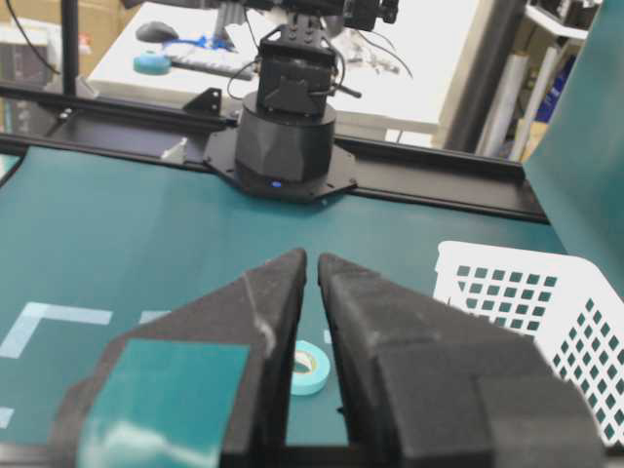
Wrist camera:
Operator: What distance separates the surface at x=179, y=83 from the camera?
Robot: 118.7cm
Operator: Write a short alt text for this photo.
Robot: A wrist-camera view past dark gripper fingers shows a teal work surface with a white basket and a robot arm's base.
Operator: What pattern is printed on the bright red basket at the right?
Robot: The basket is white, with cut-out holes.
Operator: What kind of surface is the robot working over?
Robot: It is working over a flat, dark teal tabletop with a black rail along its far edge.
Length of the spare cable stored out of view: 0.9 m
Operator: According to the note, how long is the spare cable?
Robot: The spare cable is 0.9 m long.
